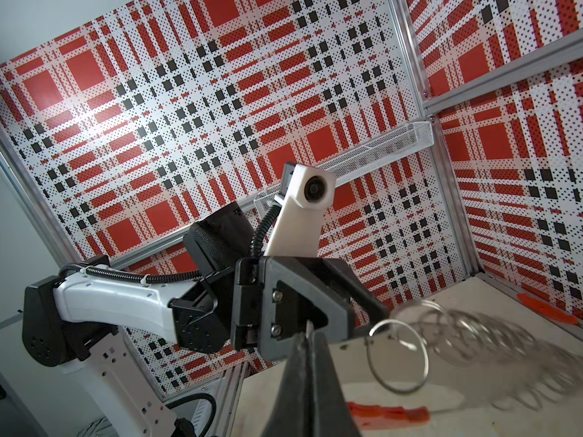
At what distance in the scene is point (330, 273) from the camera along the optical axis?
0.19 metres

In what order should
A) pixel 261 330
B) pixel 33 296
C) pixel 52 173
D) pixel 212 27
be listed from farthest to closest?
pixel 52 173, pixel 212 27, pixel 33 296, pixel 261 330

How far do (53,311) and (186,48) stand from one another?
23.03 inches

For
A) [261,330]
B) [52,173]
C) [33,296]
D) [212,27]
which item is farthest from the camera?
[52,173]

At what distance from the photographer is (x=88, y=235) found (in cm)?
71.8

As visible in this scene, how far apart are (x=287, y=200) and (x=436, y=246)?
2.226 ft

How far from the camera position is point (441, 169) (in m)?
0.65

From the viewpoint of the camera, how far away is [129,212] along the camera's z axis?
70.4 centimetres

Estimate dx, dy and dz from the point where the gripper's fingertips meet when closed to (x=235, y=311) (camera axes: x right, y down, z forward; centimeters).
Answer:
(-4.8, 1.8, 9.7)

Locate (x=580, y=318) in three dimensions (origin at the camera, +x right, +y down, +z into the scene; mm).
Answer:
(577, 187, 449)

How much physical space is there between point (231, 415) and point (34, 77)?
915 millimetres

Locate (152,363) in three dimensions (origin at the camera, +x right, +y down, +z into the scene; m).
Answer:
(-0.421, 0.416, 0.790)

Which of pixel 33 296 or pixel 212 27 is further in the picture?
pixel 212 27

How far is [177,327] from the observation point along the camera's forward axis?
0.941 ft

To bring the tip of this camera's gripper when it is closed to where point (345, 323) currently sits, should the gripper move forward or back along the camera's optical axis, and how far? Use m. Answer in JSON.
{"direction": "forward", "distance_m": 0.035}

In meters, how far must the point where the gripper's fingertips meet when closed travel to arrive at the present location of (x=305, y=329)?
0.10

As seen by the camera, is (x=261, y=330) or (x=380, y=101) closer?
(x=261, y=330)

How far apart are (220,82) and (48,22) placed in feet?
1.36

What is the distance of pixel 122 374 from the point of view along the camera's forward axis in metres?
0.40

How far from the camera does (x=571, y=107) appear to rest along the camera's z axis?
0.33 metres

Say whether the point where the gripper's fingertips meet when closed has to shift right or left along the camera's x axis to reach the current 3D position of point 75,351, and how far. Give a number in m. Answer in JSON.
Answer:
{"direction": "left", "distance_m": 0.294}

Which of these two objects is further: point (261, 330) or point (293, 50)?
point (293, 50)

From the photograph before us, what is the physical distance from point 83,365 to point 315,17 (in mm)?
786

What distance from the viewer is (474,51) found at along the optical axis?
1.435 ft

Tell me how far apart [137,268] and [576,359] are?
97.9cm

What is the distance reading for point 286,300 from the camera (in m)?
0.18

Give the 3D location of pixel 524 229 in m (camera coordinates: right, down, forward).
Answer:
(0.506, 0.023, 0.496)
